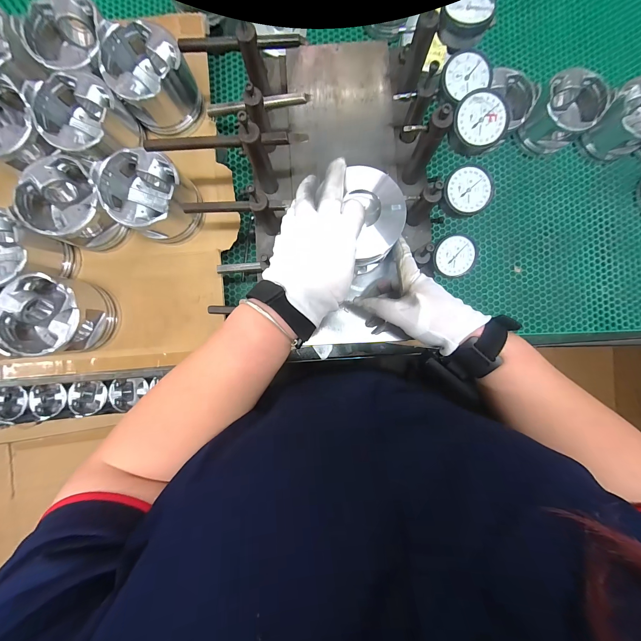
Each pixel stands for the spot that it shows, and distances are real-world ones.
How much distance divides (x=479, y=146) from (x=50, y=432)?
112.2cm

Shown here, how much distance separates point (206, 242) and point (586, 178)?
2.414 feet

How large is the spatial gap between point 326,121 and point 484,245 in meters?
0.366

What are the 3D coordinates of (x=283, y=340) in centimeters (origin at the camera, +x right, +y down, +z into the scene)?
(-3.4, 1.8, 24.7)

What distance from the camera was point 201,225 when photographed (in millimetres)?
417

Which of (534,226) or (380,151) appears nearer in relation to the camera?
(380,151)

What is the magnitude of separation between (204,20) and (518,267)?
0.682m

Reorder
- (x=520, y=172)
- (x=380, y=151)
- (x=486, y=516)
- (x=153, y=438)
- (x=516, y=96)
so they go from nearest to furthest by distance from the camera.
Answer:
(x=486, y=516)
(x=153, y=438)
(x=380, y=151)
(x=516, y=96)
(x=520, y=172)

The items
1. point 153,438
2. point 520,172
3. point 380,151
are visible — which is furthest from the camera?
point 520,172

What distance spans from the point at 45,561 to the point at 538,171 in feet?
2.679

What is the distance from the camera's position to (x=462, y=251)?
35.1 centimetres

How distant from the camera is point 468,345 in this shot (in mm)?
267

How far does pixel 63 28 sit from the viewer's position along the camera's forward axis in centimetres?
37.4

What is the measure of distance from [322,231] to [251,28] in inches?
10.01

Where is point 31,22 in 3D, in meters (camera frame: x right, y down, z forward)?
(-0.378, -0.389, 0.356)

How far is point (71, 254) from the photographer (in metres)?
0.408

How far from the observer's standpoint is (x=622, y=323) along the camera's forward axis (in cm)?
55.7

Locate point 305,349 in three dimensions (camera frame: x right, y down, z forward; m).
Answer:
(-0.028, 0.055, 0.509)

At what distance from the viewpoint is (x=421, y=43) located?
0.319 m

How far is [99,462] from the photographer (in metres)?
0.214

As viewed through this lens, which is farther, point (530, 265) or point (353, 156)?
point (530, 265)

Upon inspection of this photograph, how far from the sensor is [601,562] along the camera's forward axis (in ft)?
0.384

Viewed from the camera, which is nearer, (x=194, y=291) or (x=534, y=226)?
(x=194, y=291)
